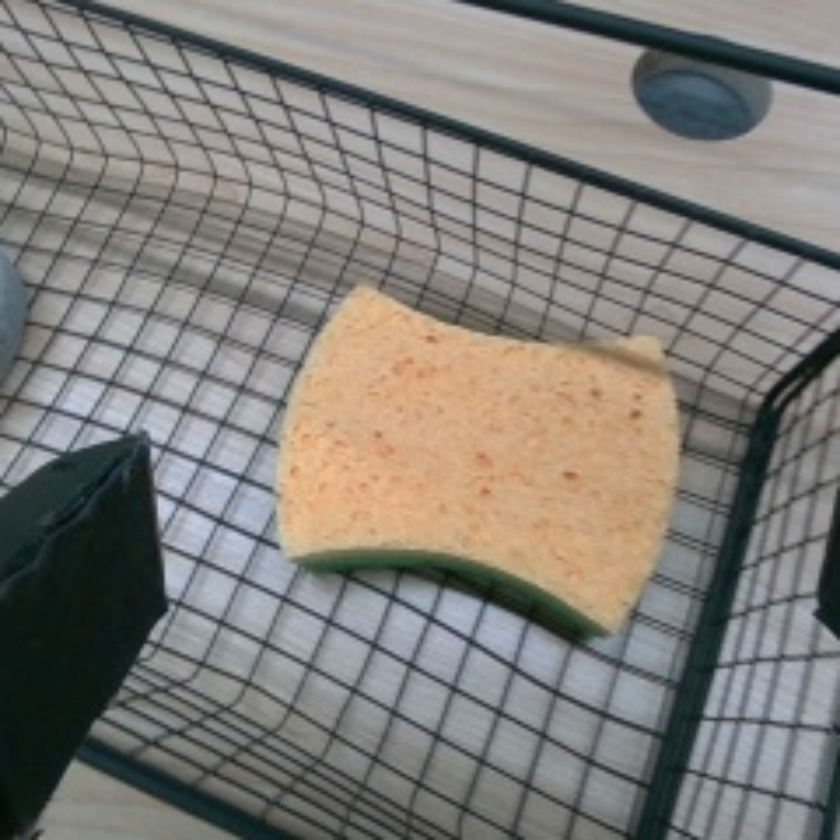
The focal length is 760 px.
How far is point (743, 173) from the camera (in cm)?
25.7
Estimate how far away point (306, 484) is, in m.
0.191
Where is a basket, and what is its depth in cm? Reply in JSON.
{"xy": [810, 369], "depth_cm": 20.2}
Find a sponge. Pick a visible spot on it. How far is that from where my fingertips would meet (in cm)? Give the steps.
Where the fingertips would meet: pixel (485, 463), depth ≈ 11.2 cm
Sponge: pixel (481, 460), depth ≈ 19.1 cm
Forward = object depth - fingertip depth = 19.1 - 11.2 = 7.9 cm
Right of the fingertips ≈ 0.5 cm
Down from the fingertips ≈ 0.4 cm
Straight-line distance = √(forward² + right² + down²) = √(7.9² + 0.5² + 0.4²) = 7.9 cm
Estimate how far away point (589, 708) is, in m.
0.196
